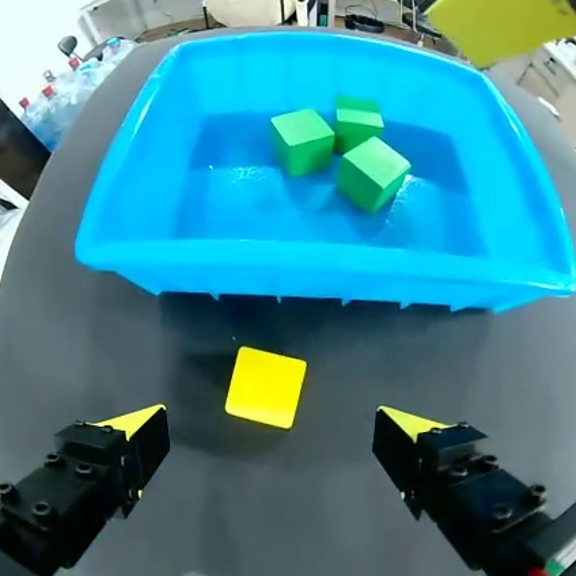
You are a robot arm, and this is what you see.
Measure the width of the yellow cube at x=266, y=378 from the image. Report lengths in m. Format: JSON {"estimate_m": 0.029}
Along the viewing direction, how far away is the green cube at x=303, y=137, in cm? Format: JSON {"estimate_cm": 14.2}
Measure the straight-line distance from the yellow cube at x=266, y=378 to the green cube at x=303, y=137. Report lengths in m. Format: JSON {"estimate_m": 0.130}
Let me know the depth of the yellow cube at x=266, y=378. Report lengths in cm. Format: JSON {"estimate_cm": 12.1}
